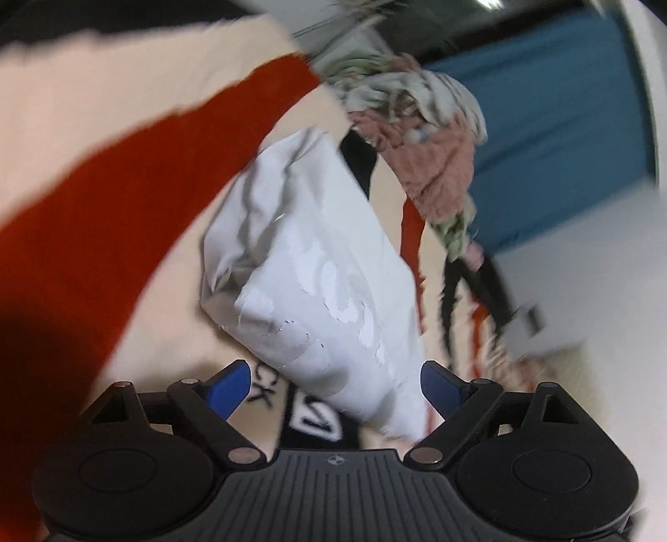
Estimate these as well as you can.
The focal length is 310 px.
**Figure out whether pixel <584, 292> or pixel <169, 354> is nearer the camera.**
Pixel <169, 354>.

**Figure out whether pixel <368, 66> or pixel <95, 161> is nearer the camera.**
Pixel <95, 161>.

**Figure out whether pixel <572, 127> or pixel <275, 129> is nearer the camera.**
Pixel <275, 129>.

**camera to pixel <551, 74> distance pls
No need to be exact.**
Approximately 1094 mm.

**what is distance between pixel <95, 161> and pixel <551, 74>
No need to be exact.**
Approximately 2008 mm.

